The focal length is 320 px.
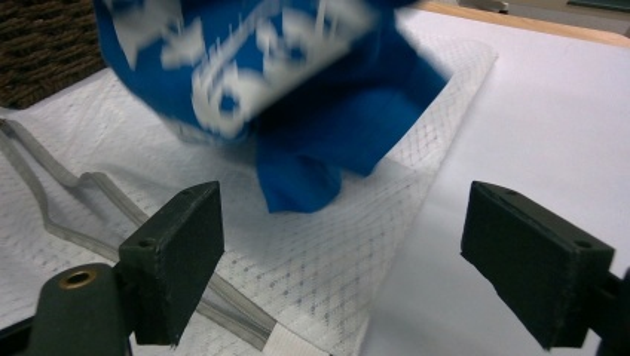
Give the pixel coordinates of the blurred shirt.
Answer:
[297, 95]

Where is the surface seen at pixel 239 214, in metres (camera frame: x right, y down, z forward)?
(-0.041, 0.020, 0.176)

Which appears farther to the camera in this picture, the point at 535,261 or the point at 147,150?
the point at 147,150

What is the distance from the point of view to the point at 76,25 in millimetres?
261

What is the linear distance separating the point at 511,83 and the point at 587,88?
2.31 inches

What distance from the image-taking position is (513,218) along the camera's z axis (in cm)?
7.2

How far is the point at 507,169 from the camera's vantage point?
19.9 centimetres

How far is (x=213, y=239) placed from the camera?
91mm

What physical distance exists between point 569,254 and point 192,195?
8.6 cm

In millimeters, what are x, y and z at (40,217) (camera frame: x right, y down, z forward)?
(-149, 22, 175)

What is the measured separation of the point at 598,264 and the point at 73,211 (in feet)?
0.73

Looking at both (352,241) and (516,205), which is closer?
(516,205)

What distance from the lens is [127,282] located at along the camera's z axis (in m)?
0.07

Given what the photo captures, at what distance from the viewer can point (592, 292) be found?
6.0cm

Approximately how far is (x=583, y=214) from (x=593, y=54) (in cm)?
21.4

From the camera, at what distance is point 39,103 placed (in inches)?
10.10

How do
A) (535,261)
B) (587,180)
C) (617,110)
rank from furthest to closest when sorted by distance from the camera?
(617,110), (587,180), (535,261)

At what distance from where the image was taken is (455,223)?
0.567 ft

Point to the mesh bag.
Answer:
[312, 267]
